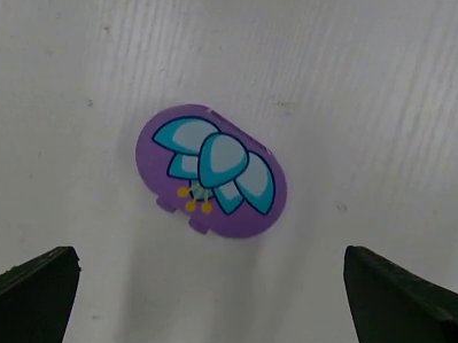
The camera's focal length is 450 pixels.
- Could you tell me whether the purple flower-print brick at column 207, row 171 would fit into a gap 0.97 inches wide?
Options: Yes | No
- No
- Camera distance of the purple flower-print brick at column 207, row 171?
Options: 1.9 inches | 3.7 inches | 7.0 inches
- 7.0 inches
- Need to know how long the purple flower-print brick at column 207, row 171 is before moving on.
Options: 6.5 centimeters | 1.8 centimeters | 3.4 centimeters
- 6.5 centimeters
